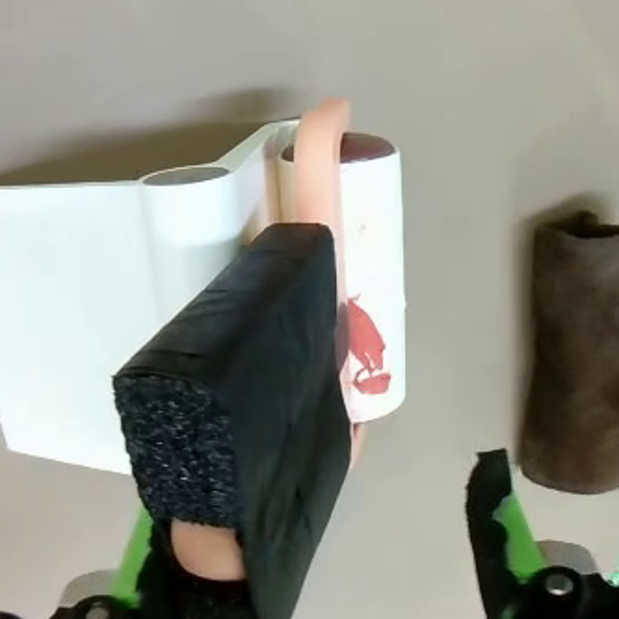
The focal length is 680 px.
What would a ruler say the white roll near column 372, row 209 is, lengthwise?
~10.5 centimeters.
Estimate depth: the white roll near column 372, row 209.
~22.5 centimeters.
